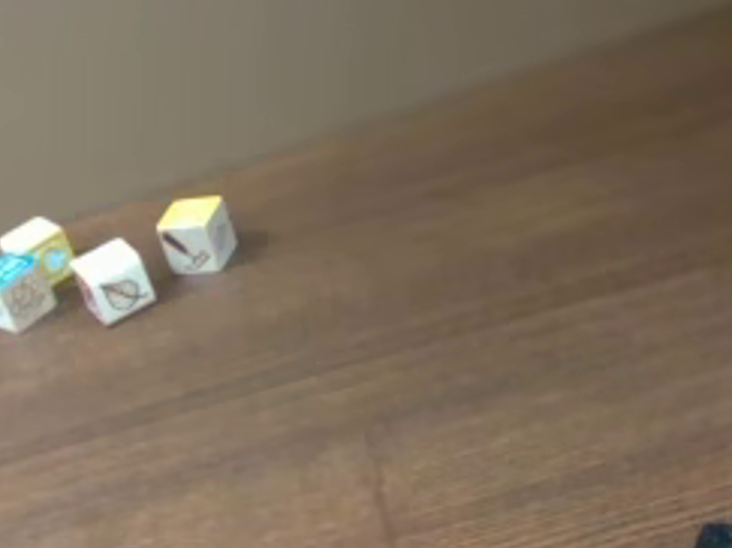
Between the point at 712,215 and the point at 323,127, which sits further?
the point at 323,127

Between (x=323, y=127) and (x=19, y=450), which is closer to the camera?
(x=19, y=450)

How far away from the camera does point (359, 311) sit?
461 millimetres

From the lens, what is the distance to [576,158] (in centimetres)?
53.9

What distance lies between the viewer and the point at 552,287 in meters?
0.445

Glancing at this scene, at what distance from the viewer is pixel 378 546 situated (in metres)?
0.341

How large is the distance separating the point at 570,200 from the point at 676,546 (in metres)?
0.220

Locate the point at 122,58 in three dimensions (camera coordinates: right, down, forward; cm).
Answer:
(-14.9, -13.2, 57.9)

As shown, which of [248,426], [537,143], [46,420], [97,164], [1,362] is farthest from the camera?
[97,164]

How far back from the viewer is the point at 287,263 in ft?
1.680

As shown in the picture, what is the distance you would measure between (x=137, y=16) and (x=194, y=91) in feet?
0.196

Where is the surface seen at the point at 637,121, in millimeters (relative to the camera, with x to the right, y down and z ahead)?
(145, -84, 557)

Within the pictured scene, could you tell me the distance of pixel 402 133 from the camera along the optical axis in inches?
24.24

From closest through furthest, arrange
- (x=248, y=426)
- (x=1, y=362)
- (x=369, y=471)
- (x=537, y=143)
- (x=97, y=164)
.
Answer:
(x=369, y=471), (x=248, y=426), (x=1, y=362), (x=537, y=143), (x=97, y=164)

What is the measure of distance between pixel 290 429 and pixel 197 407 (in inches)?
1.98

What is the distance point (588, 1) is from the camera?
63.7 centimetres

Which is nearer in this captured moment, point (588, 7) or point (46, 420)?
point (46, 420)

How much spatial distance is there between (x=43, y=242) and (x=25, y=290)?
0.117 ft

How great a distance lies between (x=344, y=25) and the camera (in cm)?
60.4

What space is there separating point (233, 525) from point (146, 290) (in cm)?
17.4

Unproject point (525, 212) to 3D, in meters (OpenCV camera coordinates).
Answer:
(0.077, -0.031, 0.502)

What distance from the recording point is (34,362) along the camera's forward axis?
0.481 metres

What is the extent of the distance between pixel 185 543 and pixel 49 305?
0.691 ft
